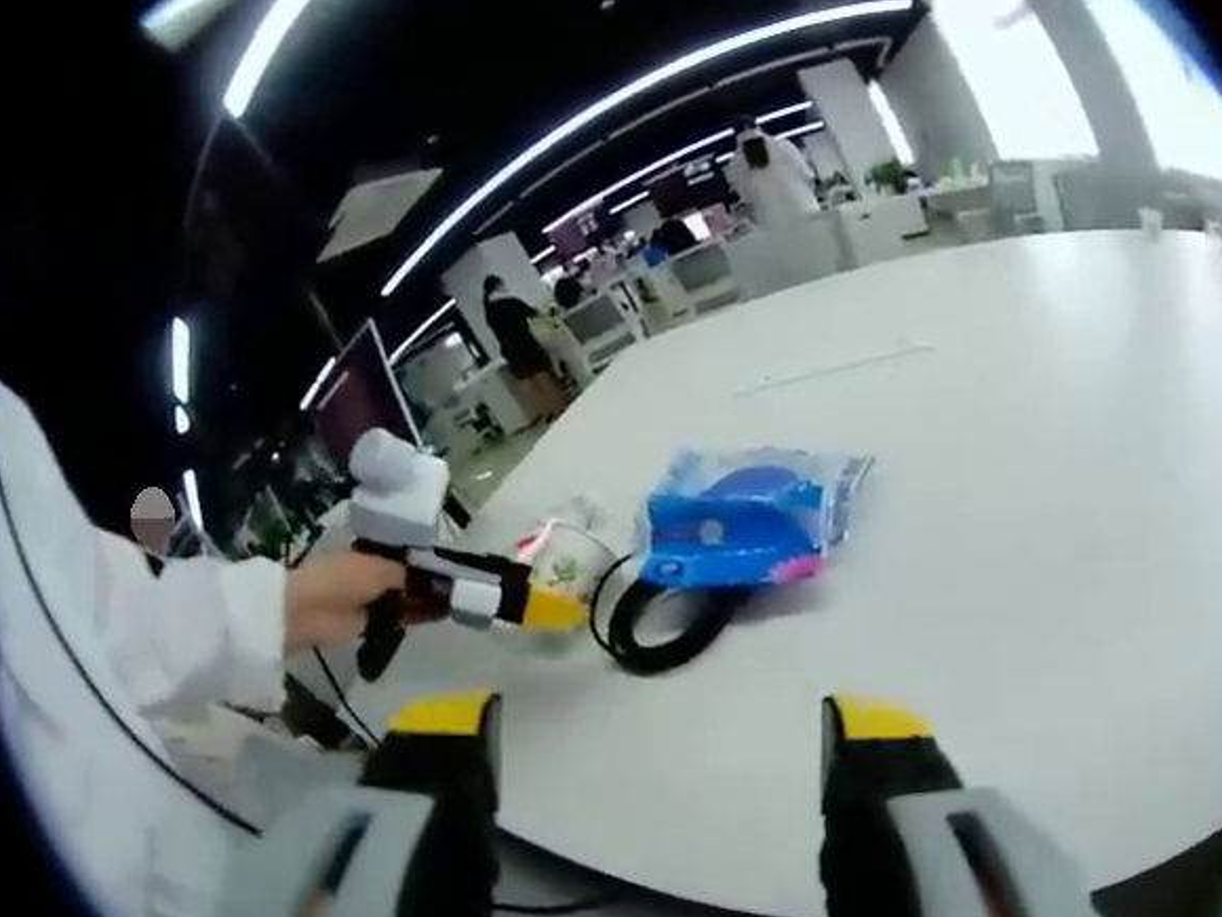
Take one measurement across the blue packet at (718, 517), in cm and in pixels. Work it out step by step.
Physical size ≈ 15.2 cm
Edges: (641, 517), (850, 517)
Apparent size = 850 - 641 = 209 px
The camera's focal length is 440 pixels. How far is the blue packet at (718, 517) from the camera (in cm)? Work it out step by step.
Distance = focal length × physical size / apparent size = 440 × 15.2 / 209 = 32.0 cm
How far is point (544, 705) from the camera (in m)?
0.317
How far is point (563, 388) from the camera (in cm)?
378.9
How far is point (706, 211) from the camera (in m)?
2.818
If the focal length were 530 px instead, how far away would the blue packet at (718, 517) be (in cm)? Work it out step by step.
Distance = focal length × physical size / apparent size = 530 × 15.2 / 209 = 38.5 cm
